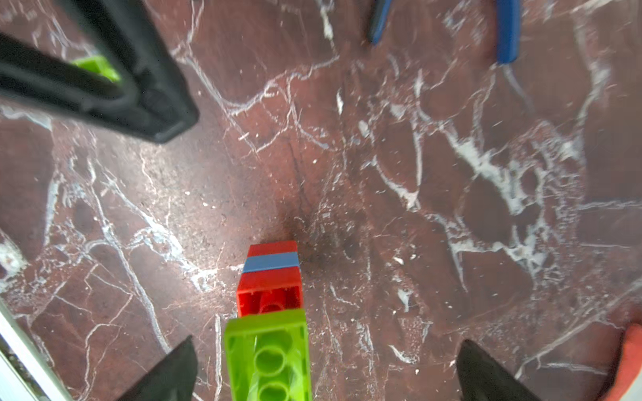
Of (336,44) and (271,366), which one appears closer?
(271,366)

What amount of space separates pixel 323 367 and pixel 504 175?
0.245 meters

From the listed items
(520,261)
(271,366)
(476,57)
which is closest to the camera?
(271,366)

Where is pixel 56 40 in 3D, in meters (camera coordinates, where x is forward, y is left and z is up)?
(0.181, 0.176, 0.099)

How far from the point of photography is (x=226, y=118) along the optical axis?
20.6cm

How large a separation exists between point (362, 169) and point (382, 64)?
7.9 centimetres

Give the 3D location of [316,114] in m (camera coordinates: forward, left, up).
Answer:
(0.214, 0.004, 0.064)

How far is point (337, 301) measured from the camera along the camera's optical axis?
0.824ft

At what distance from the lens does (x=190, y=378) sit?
92 millimetres

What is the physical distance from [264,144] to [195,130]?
0.051 m

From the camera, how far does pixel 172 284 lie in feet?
0.740

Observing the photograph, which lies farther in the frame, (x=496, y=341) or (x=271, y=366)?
(x=496, y=341)

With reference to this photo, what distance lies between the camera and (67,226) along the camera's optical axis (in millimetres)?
205

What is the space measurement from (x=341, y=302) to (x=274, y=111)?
6.69 inches

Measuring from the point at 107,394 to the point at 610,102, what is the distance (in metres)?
0.524

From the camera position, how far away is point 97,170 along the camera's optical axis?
200 millimetres

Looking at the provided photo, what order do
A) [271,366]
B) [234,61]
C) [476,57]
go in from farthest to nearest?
1. [476,57]
2. [234,61]
3. [271,366]

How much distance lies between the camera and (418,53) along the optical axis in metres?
0.215

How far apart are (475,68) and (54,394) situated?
44.2cm

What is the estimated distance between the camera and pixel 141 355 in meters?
0.235

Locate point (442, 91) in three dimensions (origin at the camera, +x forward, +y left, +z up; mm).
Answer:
(224, -102, 86)

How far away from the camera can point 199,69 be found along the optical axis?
0.196 m

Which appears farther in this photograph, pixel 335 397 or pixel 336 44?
pixel 335 397
